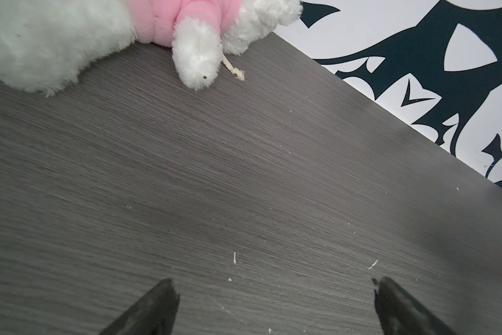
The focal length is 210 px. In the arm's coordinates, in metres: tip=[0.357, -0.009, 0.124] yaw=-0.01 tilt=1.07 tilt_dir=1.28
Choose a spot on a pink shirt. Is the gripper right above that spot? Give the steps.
Pink shirt: at (158, 12)
Going straight down, the gripper lands at: (216, 297)
Offset right in the image ~ -0.101 m
Offset up in the image ~ 0.221 m
Image right, in the arm's axes = (cos(yaw), sin(yaw)) = (cos(-0.01), sin(-0.01)) = (1.000, -0.010)
Image up, in the arm's axes = (-sin(yaw), cos(yaw)) = (0.010, 1.000)
Move = offset right * image right + offset up * image up = -0.101 * (1.000, -0.010) + 0.221 * (0.010, 1.000) = (-0.099, 0.222) m
Goal = tip + move = (0.357, -0.009) + (-0.099, 0.222) = (0.258, 0.213) m
Distance to move = sqrt((-0.099)**2 + 0.222**2) = 0.243 m
Lined up (within 0.02 m)? 0.243 >= 0.02, so no
